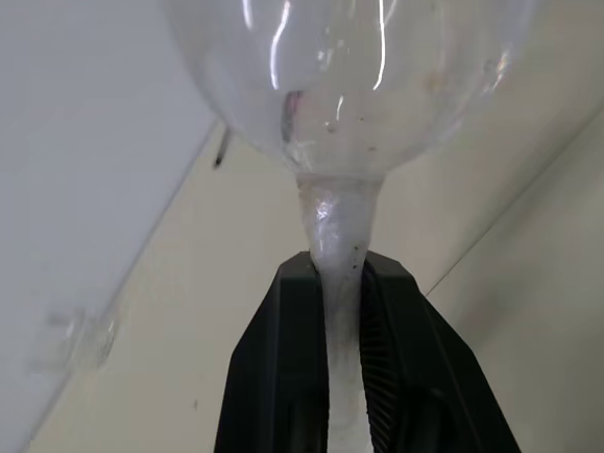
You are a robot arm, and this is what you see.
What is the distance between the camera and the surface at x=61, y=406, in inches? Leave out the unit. 21.4
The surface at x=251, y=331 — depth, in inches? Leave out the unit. 2.7
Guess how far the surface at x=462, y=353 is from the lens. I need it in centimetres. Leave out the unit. 6.6
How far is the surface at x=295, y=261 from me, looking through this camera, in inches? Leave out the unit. 3.3
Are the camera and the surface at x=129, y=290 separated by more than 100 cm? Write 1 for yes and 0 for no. 0
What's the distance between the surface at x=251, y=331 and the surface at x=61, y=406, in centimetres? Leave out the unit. 61.3
